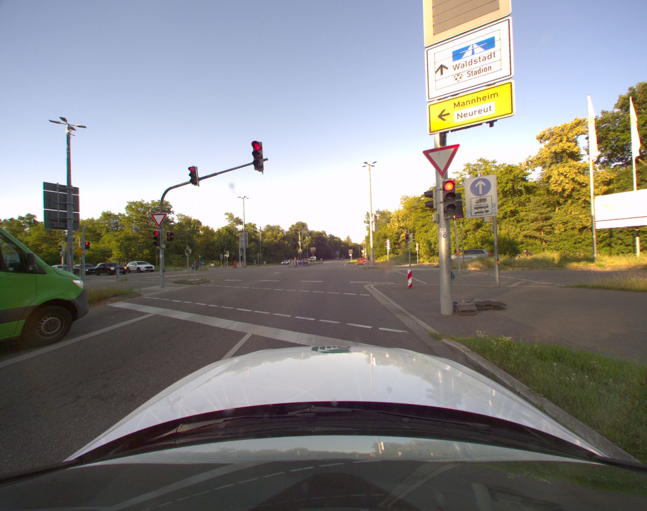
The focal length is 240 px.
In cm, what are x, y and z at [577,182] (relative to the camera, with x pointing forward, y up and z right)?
(3222, 939, 3326)

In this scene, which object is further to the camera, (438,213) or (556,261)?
(556,261)

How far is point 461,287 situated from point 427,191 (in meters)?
5.38

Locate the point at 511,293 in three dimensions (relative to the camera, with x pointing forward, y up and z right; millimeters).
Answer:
(8080, -1280, 6125)

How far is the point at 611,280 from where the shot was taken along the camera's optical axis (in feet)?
27.7

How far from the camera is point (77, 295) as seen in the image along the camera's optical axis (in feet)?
16.1

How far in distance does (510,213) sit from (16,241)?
52302 mm

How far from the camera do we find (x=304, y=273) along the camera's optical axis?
20448 mm

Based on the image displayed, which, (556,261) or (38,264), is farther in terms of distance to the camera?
(556,261)

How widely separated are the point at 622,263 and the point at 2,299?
25.0m

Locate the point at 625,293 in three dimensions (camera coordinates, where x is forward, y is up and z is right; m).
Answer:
(7.21, -1.16, 8.86)

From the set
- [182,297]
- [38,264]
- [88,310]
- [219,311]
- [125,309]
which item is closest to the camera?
[38,264]

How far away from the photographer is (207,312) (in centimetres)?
674

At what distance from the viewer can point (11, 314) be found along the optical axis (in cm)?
384

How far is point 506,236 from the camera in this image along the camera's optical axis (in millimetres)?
36093

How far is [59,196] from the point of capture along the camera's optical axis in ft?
72.4

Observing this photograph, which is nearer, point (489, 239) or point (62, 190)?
point (62, 190)

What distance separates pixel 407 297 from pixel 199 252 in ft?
229

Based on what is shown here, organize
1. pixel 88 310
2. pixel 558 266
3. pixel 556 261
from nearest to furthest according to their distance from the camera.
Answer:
pixel 88 310, pixel 558 266, pixel 556 261

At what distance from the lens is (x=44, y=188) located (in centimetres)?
2156

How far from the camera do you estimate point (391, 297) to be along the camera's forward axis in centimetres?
846

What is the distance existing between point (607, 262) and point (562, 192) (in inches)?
1037

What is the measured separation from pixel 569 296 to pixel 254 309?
9235 mm
